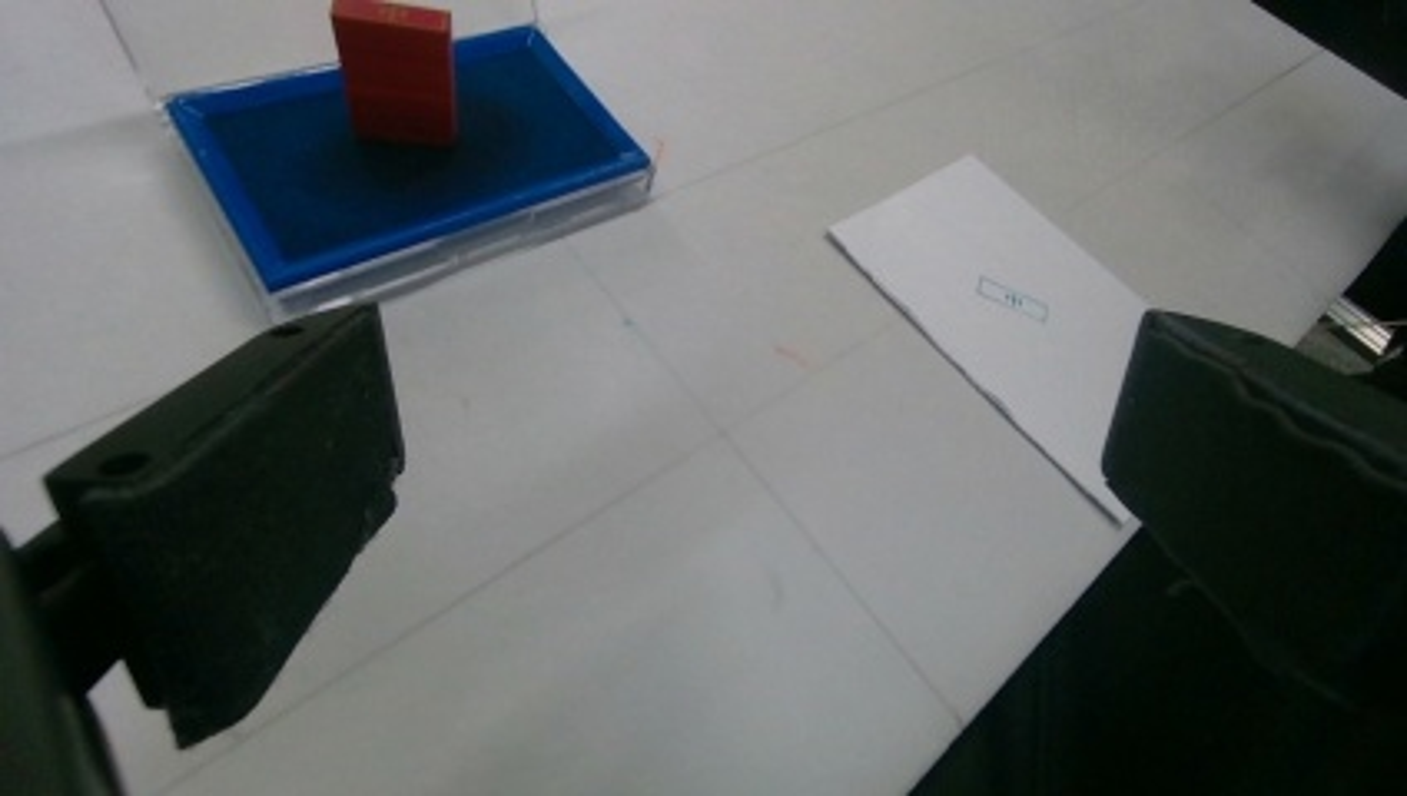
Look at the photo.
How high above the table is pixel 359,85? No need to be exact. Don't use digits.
Thirty-three millimetres
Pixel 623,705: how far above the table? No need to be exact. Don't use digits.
Zero millimetres
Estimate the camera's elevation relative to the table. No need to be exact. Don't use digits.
One hundred ninety-one millimetres
